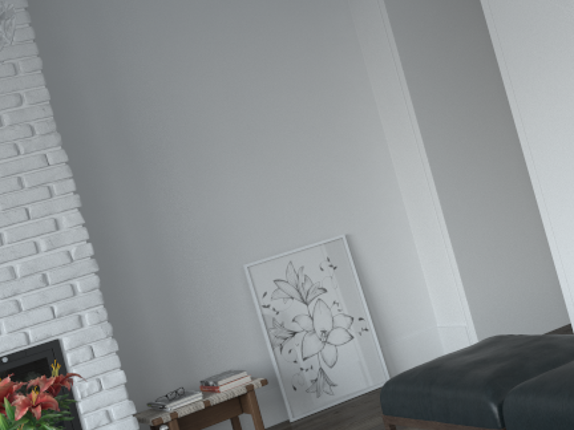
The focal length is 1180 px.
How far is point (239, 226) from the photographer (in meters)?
6.65

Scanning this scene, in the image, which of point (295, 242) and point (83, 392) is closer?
point (83, 392)

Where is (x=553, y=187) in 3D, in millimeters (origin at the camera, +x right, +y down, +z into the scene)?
(1292, -127, 5650)

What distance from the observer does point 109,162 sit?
641cm

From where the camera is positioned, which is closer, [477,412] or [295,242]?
[477,412]

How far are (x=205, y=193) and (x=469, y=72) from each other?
5.55 feet

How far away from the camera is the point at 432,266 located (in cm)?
695

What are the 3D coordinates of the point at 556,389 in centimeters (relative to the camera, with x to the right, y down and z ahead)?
(78, 51, 344)

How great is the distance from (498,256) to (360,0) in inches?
67.4

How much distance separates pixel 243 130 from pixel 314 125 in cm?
43

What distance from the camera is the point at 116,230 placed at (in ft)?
21.0

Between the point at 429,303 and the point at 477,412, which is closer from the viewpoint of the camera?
the point at 477,412

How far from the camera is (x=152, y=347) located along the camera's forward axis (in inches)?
253

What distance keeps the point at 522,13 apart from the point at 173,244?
2.28 m

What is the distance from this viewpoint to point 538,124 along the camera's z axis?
5619mm

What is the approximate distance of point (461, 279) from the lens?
6702mm

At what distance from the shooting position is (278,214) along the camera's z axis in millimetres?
6746

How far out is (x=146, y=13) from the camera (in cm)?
655

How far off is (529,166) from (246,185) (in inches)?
66.3

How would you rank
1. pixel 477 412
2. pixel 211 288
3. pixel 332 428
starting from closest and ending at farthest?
pixel 477 412 → pixel 332 428 → pixel 211 288

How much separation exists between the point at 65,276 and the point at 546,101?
240 cm

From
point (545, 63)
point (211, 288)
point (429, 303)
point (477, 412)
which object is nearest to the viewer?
point (477, 412)

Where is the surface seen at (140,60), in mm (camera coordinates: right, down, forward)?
(-795, -846, 6514)
